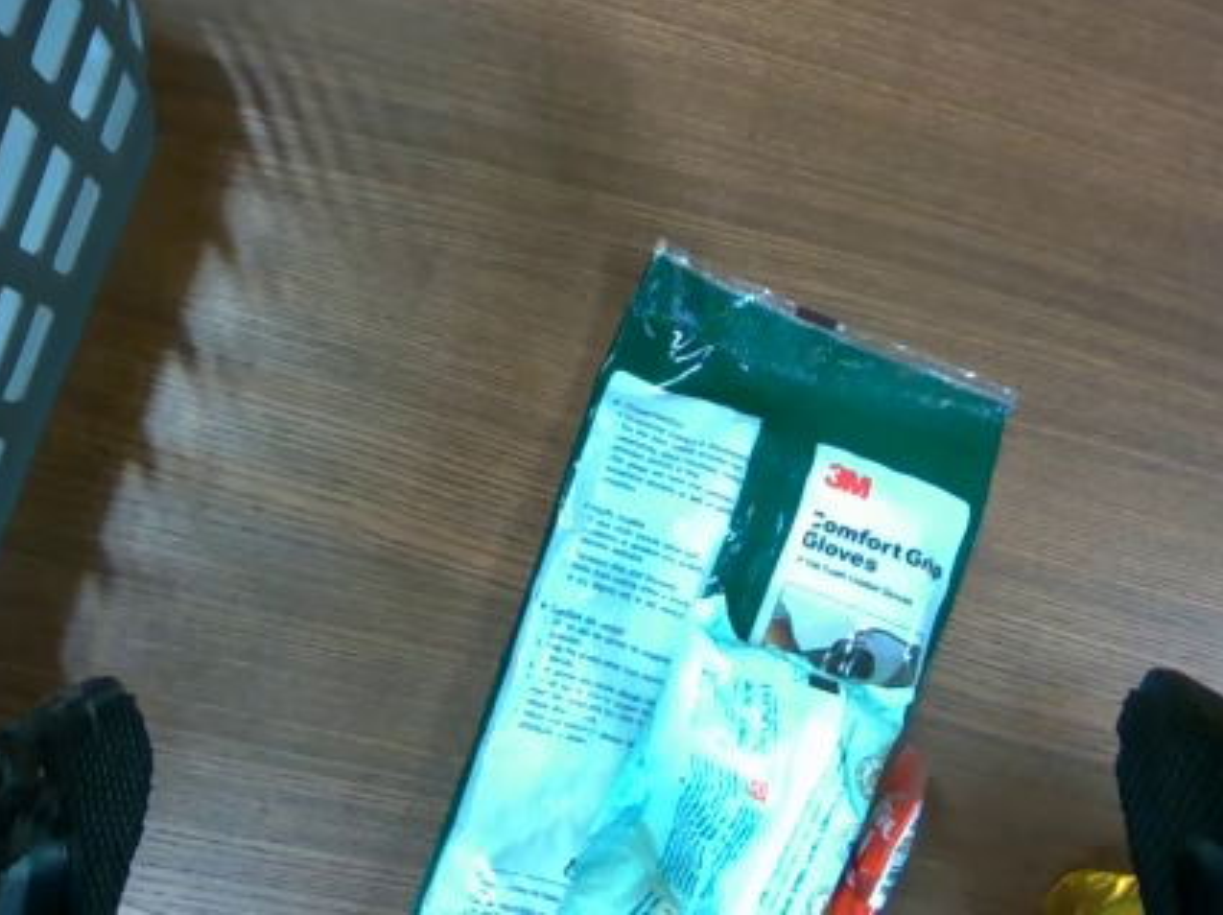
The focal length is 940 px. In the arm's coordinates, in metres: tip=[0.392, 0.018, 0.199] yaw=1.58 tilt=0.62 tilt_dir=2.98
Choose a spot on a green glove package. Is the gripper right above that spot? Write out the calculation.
Green glove package: pixel (778, 484)
Spot straight below the gripper: (553, 601)
Error right in the image ≈ 0.071 m
Error up in the image ≈ 0.037 m
Image right, in the arm's axes = (cos(yaw), sin(yaw)) = (cos(1.58), sin(1.58)) = (-0.009, 1.000)
Image up, in the arm's axes = (-sin(yaw), cos(yaw)) = (-1.000, -0.009)
Move = error right × image right + error up × image up = 0.071 × (-0.009, 1.000) + 0.037 × (-1.000, -0.009) = (-0.038, 0.071) m
New position = tip + move = (0.392, 0.018) + (-0.038, 0.071) = (0.354, 0.089) m
Distance to move = √((-0.038)² + 0.071²) = 0.081 m
Lined up (within 0.02 m)? 0.081 ≥ 0.02, so no
